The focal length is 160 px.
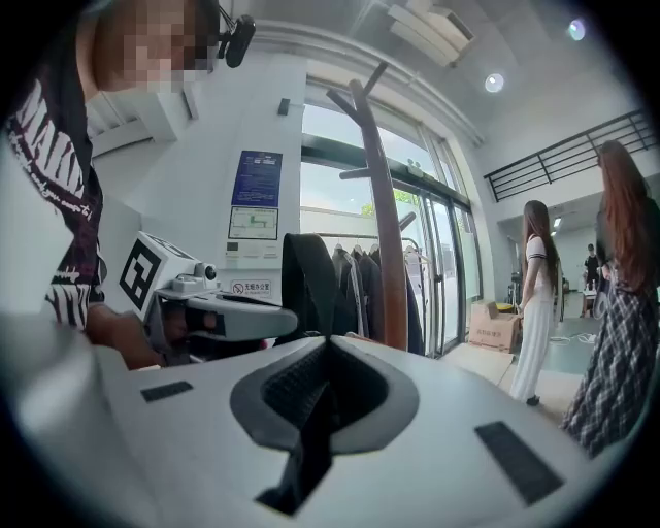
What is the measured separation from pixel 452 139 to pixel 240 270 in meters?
4.997

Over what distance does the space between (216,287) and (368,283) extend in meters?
0.746

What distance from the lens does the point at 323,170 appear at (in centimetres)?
150.5

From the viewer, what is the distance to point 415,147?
232.3 cm

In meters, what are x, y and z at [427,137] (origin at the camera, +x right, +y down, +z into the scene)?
(2.092, -2.676, 2.492)

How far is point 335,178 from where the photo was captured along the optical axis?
5.064 ft

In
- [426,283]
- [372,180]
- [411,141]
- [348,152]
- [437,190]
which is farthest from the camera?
[411,141]

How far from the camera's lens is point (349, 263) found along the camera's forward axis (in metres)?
0.845

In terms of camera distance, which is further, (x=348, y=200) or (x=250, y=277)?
(x=348, y=200)

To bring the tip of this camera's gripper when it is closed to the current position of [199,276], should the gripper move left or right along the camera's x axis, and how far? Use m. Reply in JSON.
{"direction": "left", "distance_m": 0.157}

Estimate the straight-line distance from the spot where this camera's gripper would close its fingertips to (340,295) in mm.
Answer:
654

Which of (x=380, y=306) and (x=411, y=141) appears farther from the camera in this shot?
(x=411, y=141)

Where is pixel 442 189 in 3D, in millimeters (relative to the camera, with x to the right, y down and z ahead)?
(1893, -1221, 2142)

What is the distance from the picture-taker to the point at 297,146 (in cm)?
103.8

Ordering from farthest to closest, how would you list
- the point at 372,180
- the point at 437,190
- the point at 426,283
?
1. the point at 437,190
2. the point at 426,283
3. the point at 372,180

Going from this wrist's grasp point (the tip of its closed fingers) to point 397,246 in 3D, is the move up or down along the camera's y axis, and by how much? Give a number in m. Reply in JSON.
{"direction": "up", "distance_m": 0.073}

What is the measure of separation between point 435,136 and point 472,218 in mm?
2217

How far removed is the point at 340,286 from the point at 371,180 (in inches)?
24.95

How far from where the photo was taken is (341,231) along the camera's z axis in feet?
4.830

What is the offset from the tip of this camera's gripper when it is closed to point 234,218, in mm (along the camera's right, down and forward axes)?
(-575, -319, 736)

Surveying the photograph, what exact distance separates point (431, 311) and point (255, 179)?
232.6 cm

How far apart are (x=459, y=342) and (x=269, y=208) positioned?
10.472 ft

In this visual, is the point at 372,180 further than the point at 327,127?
No

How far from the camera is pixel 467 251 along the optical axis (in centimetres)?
234.9

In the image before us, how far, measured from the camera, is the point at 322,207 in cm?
144.0

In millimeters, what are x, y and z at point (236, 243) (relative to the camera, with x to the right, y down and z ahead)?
(-553, -106, 835)

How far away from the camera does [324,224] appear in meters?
1.420
